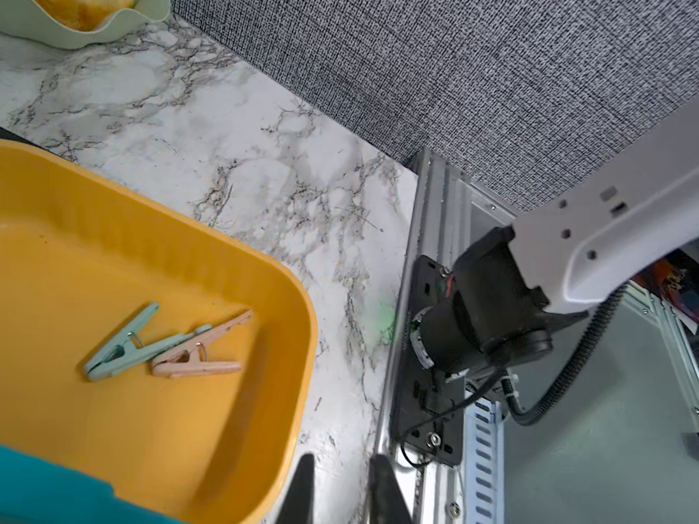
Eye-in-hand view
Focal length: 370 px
depth of the pale pink clothespin near (197, 363)	25 cm
depth separation the point at (178, 459) to the point at (89, 150)	7 cm
depth difference (the point at (619, 345) farther than the mint clothespin near (119, 348))	34 cm
the orange tray near (112, 198) z-depth	23 cm
range to the point at (335, 334)	33 cm
3D dist the point at (619, 345) to the mint clothespin near (119, 348)	65 cm
sensor-to-point at (346, 153) distance	46 cm
